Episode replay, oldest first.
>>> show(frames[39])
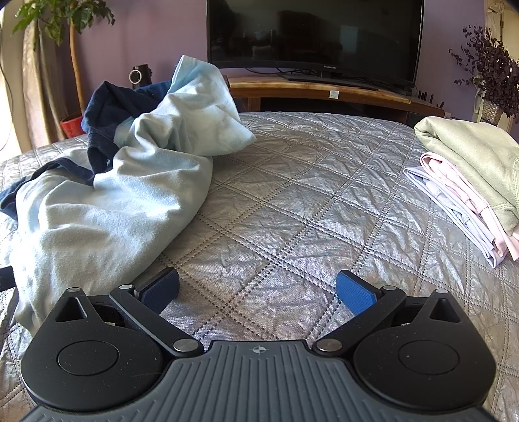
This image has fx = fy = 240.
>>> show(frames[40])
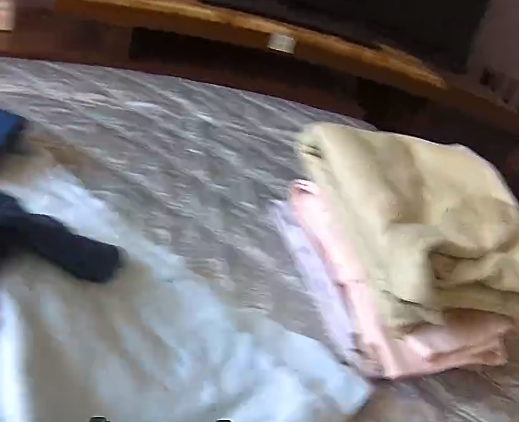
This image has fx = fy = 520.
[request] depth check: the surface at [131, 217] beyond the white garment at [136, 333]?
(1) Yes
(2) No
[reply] 1
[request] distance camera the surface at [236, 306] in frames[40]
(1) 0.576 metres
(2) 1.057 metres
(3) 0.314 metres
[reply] 3
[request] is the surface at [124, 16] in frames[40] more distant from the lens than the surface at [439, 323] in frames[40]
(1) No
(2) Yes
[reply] 2
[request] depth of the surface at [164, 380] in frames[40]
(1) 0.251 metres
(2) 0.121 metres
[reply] 1
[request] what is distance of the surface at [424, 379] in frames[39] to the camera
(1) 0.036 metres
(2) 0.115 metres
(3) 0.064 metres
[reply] 1
